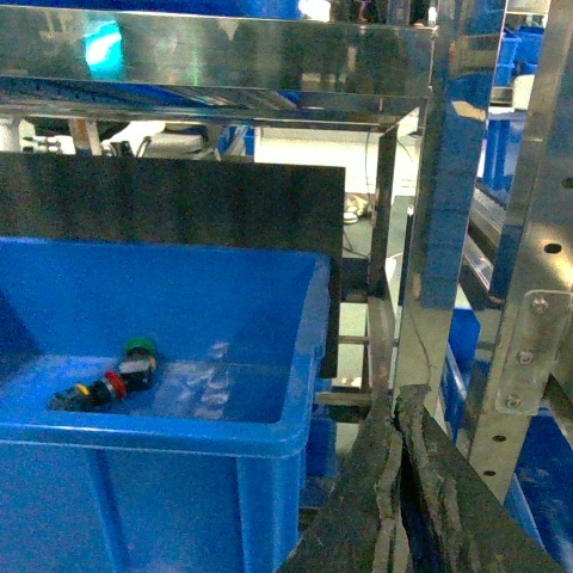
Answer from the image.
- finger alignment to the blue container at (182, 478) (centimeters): 11.6 left, then 17.9 down
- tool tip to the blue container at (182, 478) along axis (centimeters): 12.6
